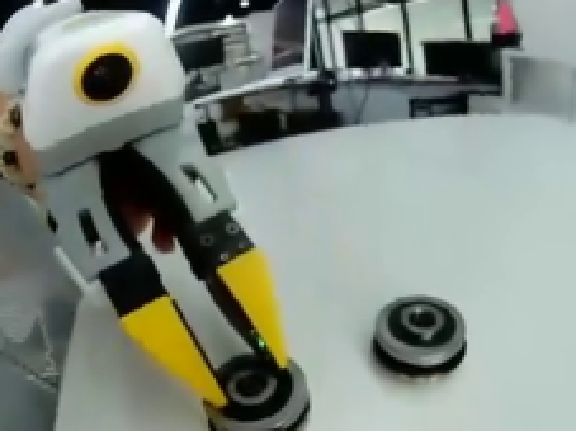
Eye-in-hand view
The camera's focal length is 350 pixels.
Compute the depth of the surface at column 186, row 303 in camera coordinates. 0.208 metres.
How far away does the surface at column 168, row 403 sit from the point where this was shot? 0.137 metres.
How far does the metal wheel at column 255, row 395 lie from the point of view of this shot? 0.114 metres.
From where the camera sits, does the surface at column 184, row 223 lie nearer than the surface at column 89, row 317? Yes.
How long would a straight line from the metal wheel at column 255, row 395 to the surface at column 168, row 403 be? 0.054 metres.
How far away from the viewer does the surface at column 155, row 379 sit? 0.152 metres.
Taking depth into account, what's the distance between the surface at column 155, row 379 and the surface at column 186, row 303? 0.062 metres.
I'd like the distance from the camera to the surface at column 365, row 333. 0.165 metres.
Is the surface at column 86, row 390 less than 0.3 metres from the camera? Yes.
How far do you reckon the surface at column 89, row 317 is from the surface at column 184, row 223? 0.135 metres.
